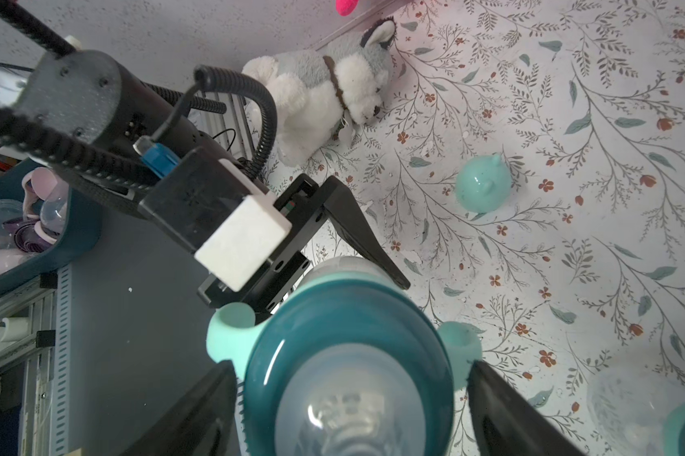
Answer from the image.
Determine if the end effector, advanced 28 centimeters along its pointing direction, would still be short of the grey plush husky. Yes.
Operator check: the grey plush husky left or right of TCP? Left.
